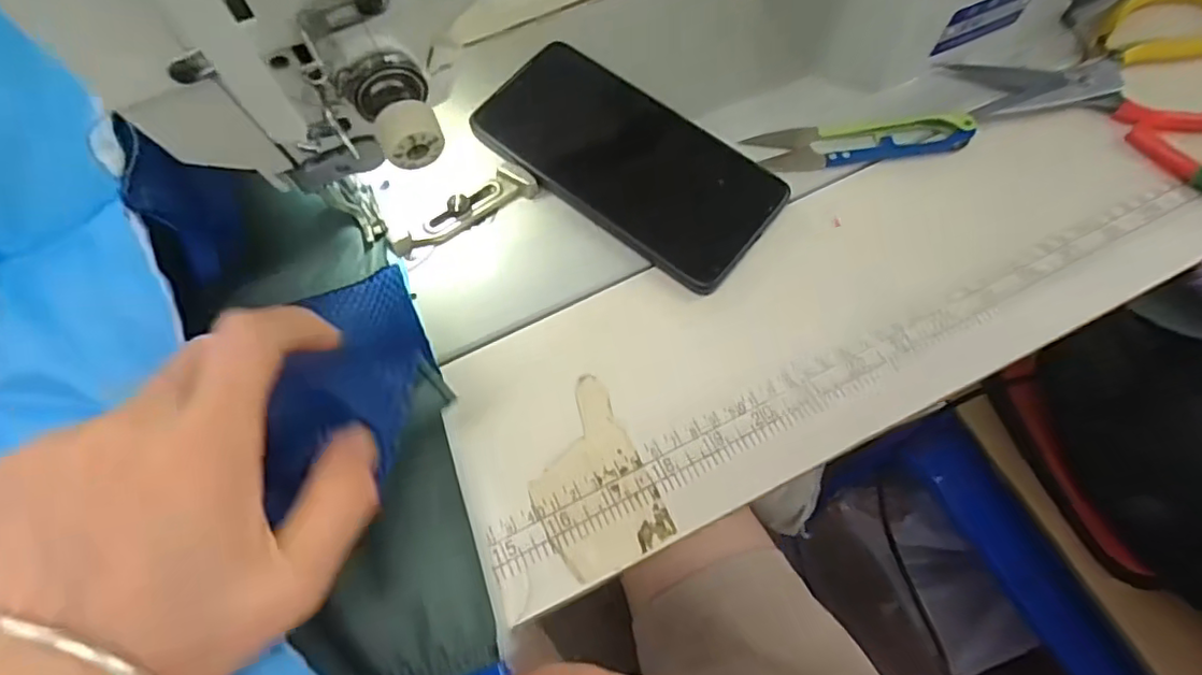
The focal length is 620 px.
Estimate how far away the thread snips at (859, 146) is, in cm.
33.0
